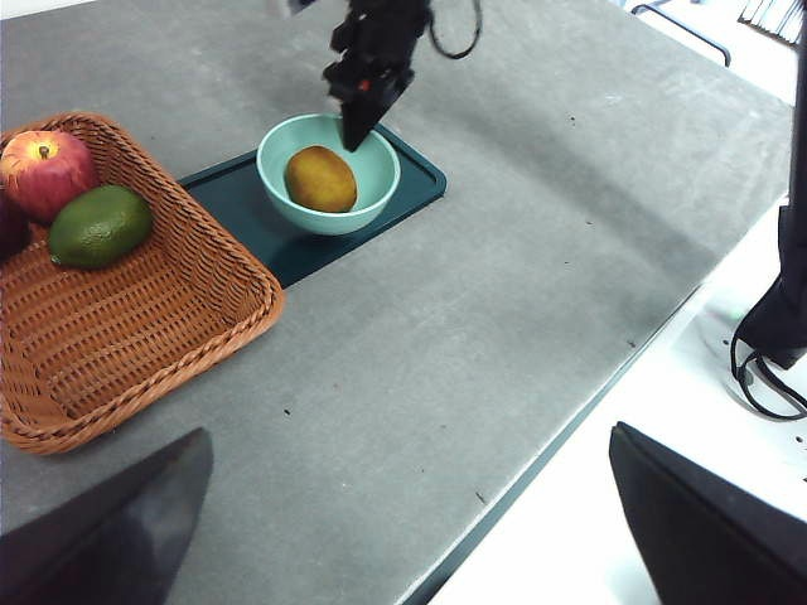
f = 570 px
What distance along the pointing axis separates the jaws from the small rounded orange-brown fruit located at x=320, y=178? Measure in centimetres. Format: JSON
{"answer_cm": 42.8}
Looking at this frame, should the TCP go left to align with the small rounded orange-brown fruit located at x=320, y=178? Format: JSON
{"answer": true}
